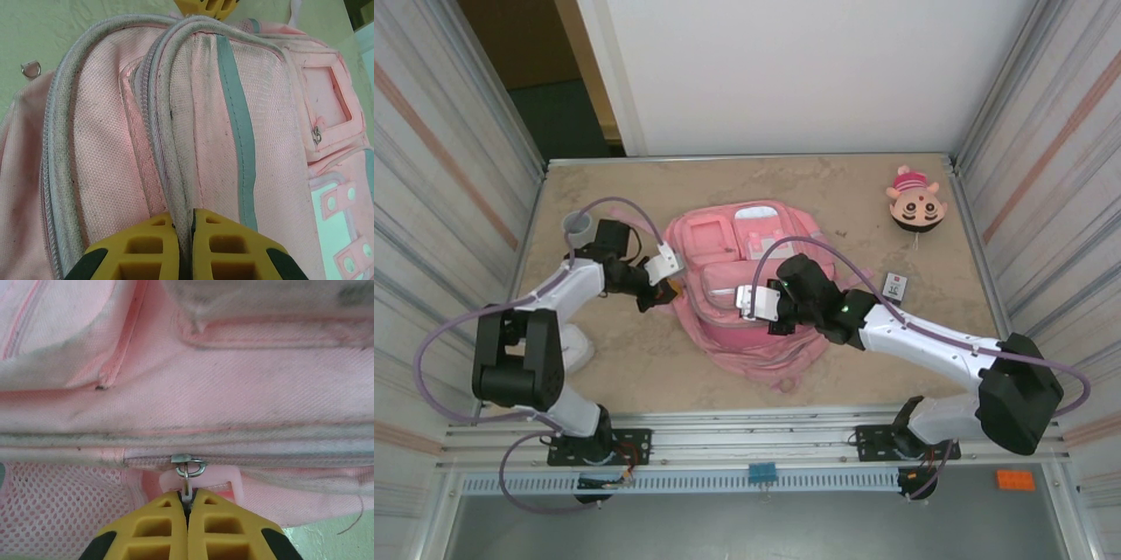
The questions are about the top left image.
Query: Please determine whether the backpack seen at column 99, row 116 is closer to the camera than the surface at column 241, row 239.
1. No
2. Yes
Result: 1.
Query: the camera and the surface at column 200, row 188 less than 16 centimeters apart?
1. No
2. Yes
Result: 2.
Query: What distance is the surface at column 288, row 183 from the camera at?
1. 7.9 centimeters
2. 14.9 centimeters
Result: 2.
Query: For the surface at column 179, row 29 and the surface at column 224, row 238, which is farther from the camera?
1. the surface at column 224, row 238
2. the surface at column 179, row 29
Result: 2.
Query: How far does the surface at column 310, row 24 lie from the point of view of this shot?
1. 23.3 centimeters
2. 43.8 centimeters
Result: 2.
